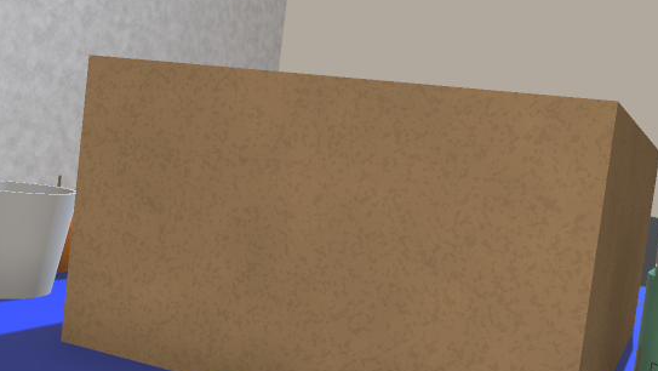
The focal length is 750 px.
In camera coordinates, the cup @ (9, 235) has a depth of fifty-four centimetres.
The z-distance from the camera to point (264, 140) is forty centimetres.
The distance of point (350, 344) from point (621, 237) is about seventeen centimetres.
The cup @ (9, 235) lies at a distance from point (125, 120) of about sixteen centimetres.
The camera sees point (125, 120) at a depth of forty-four centimetres.
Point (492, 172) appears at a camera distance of thirty-five centimetres.
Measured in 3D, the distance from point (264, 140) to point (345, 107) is five centimetres.
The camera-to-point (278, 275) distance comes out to forty centimetres.
